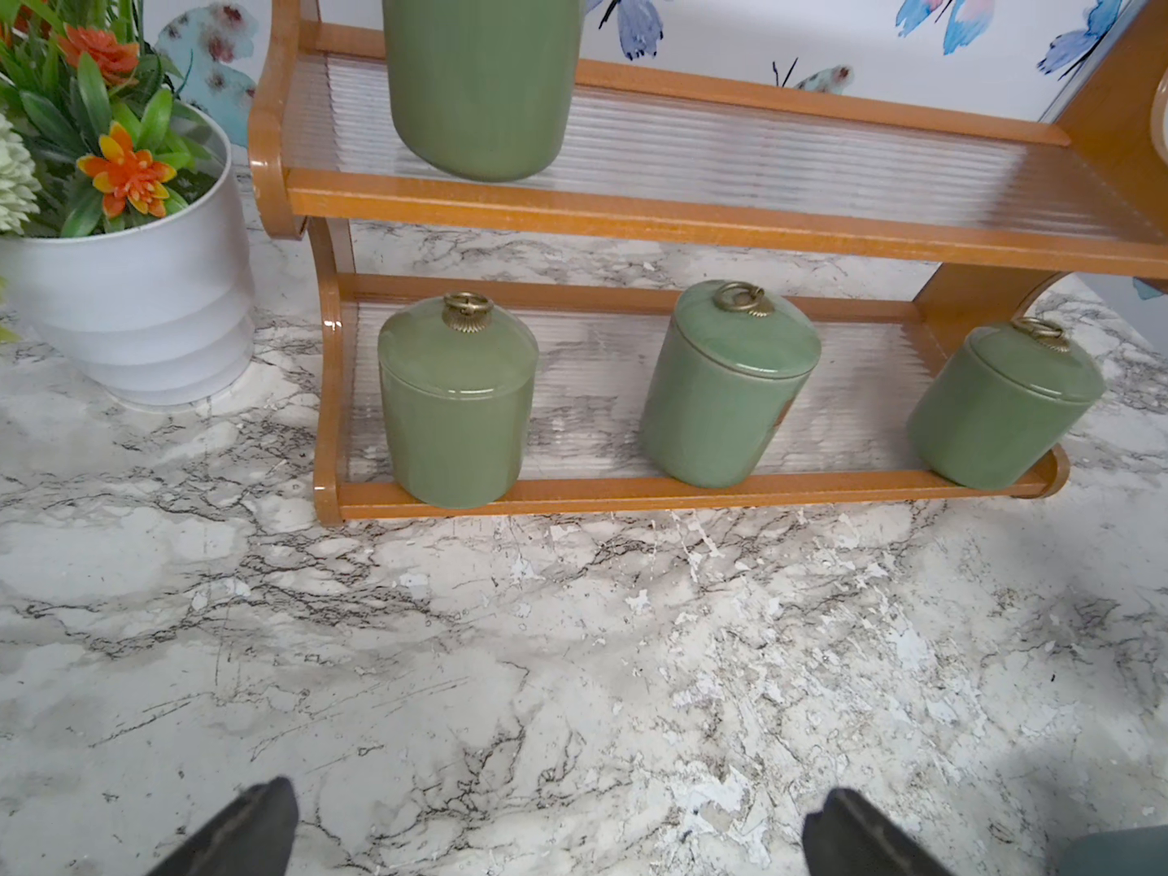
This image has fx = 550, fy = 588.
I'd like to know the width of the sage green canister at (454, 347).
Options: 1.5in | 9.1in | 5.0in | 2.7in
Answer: 2.7in
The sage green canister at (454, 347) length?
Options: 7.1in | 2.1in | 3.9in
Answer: 3.9in
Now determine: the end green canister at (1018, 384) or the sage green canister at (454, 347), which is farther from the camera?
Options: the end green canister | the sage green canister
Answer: the end green canister
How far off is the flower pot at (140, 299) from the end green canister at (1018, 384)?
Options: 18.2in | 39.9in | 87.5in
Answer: 18.2in
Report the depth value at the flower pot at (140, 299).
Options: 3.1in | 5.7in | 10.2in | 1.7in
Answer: 10.2in
